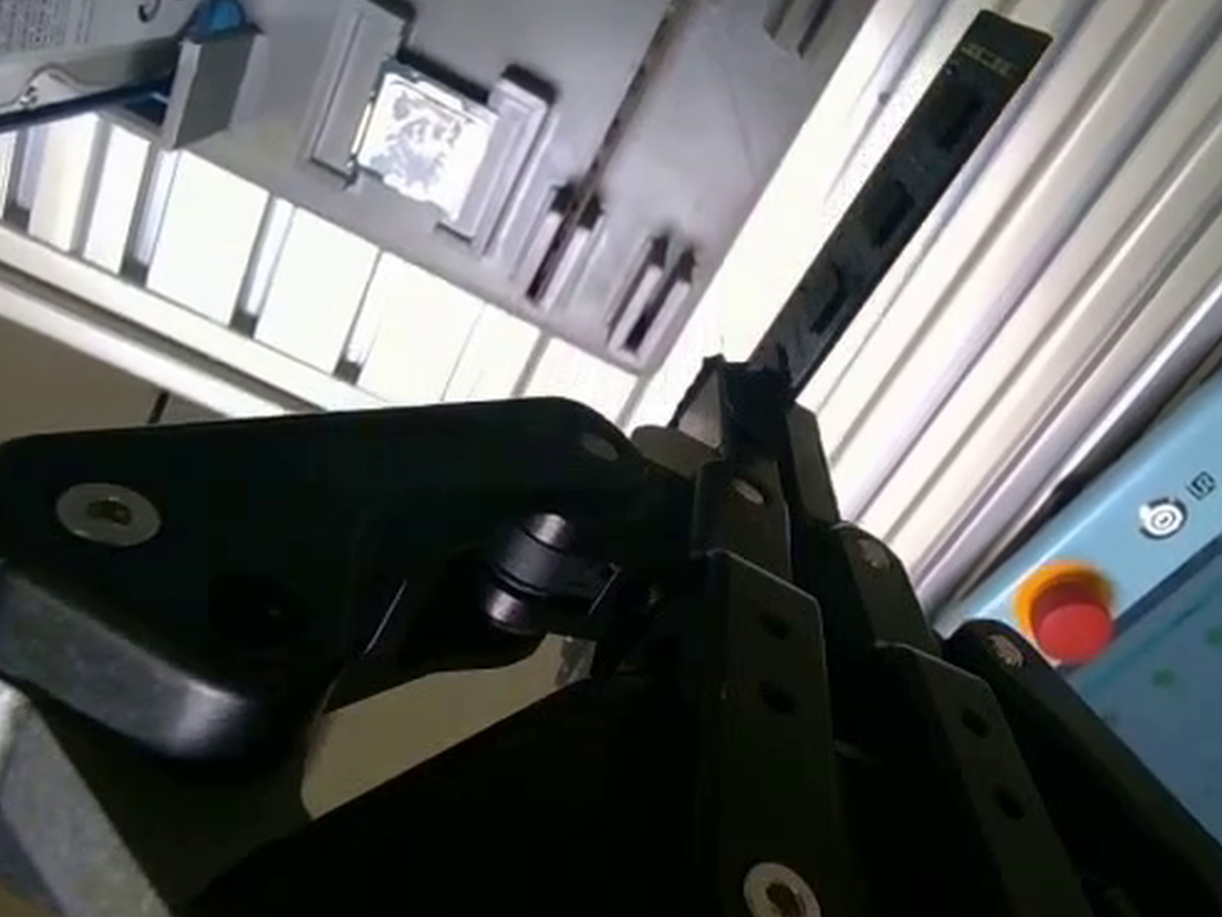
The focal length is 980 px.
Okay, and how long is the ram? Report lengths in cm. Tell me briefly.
The overall length of the ram works out to 6 cm.
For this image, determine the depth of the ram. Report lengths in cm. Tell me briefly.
The estimated depth of the ram from the camera is 14 cm.
